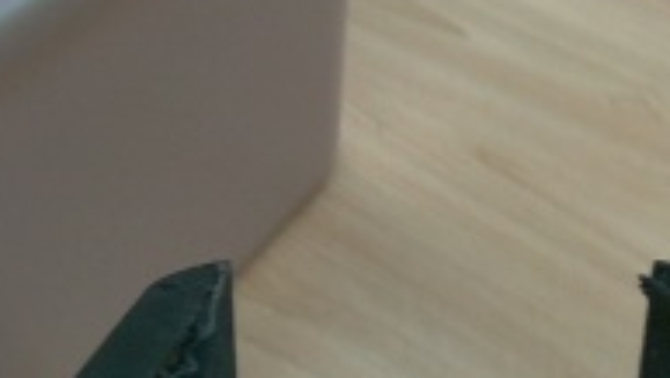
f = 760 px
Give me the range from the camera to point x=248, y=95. 19.9 cm
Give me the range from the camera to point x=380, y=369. 21.7 cm
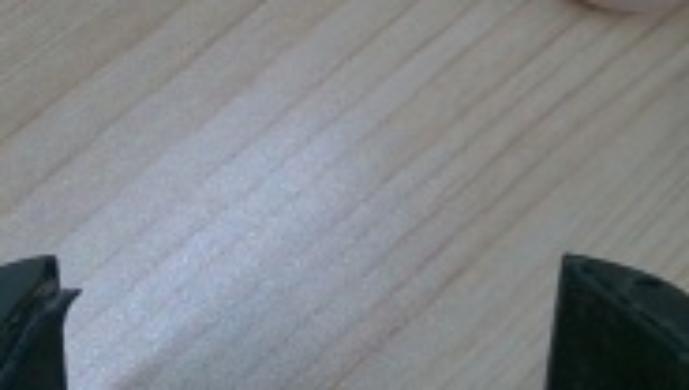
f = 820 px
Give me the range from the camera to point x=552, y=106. 16.4 cm
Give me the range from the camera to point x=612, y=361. 9.0 cm
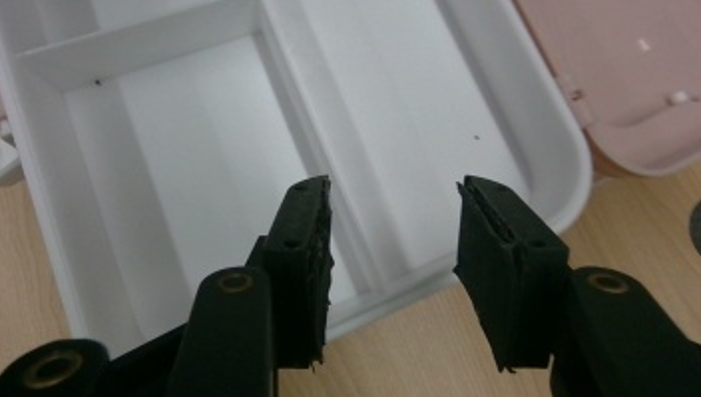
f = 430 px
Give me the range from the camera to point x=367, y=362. 24.3 cm
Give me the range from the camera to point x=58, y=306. 23.3 cm
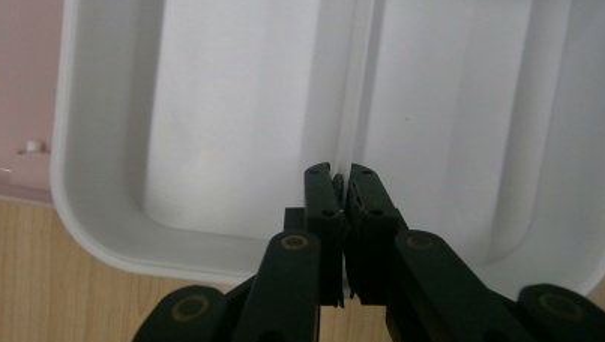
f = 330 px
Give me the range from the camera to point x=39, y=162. 16.5 cm
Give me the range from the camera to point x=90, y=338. 27.4 cm
